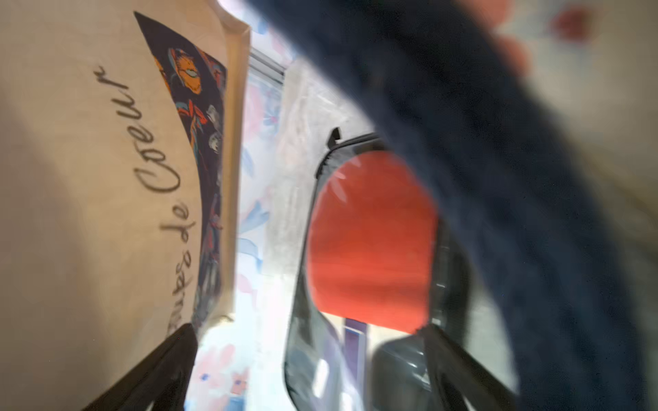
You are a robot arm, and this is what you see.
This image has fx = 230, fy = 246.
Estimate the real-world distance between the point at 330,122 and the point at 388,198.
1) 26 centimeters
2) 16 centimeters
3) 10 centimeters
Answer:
2) 16 centimeters
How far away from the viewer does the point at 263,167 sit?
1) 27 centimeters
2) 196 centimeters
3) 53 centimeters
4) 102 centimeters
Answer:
3) 53 centimeters
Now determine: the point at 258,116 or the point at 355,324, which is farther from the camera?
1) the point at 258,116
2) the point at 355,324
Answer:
1) the point at 258,116
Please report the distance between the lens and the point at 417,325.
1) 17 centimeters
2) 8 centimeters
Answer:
1) 17 centimeters
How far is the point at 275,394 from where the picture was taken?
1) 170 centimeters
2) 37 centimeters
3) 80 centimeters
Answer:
2) 37 centimeters
